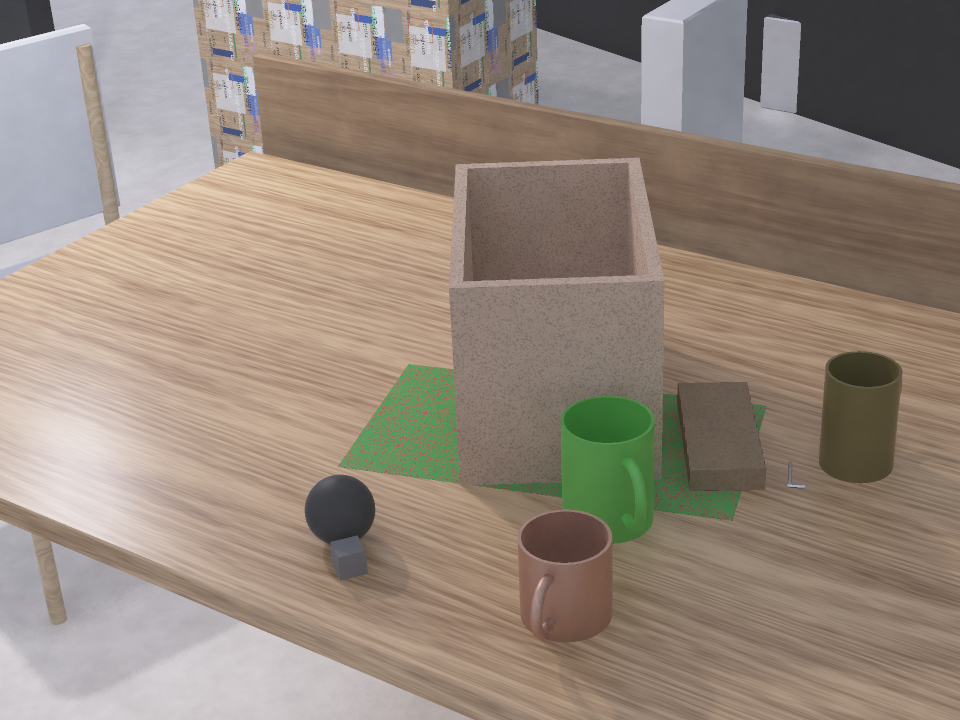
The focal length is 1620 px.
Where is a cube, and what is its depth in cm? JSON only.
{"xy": [349, 557], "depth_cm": 147.4}
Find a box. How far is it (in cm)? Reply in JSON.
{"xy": [720, 437], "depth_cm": 161.9}
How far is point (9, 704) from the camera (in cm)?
253.2
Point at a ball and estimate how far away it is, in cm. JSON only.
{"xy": [339, 508], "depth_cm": 149.0}
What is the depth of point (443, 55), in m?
3.372
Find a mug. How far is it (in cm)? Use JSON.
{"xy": [609, 467], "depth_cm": 147.1}
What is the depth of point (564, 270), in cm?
181.2
